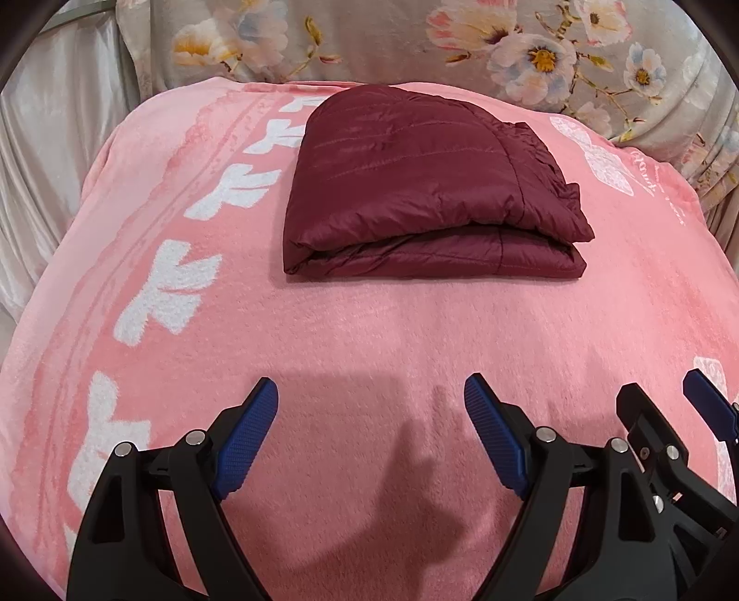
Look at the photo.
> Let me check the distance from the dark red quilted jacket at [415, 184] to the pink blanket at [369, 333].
I'd say 97 millimeters.
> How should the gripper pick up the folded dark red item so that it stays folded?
Grip all layers together and lift gently
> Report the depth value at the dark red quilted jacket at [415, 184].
Maybe 166 millimeters.
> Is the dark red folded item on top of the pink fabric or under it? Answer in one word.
On
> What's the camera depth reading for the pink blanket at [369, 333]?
Somewhere near 173 millimeters.
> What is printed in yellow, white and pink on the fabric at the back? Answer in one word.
Flowers
